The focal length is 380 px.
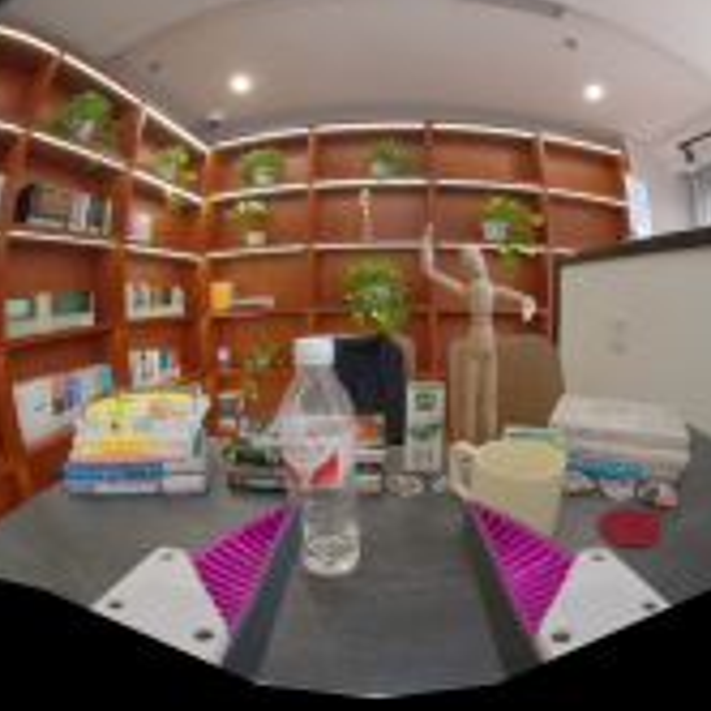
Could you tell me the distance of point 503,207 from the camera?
2.10 meters

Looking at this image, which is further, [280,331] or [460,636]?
[280,331]

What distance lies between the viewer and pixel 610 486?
16.20 inches

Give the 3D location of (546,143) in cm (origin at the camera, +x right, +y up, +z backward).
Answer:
(138.2, 158.3, -217.8)

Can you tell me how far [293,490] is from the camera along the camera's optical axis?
0.966 ft

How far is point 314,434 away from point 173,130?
2667 mm

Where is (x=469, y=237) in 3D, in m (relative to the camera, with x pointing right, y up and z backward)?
(0.769, 0.812, -2.404)

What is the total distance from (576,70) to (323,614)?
253.5cm

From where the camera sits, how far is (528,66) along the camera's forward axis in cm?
148.0

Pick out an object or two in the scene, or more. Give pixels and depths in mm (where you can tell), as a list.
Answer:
- grey bench [379, 618]: 253 mm
- small printed carton [426, 421]: 520 mm
- small pale cup [511, 481]: 276 mm
- clear plastic water bottle [327, 469]
- flat white box [614, 434]: 434 mm

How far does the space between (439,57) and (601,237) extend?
176.0cm

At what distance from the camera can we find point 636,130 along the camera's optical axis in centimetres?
180.4

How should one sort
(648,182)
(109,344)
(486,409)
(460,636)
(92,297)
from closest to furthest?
1. (460,636)
2. (486,409)
3. (92,297)
4. (109,344)
5. (648,182)

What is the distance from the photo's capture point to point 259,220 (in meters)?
2.55

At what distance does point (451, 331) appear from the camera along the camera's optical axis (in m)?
2.48

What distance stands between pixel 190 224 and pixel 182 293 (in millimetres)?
559

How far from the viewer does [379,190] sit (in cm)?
243.2

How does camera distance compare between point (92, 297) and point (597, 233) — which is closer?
point (92, 297)
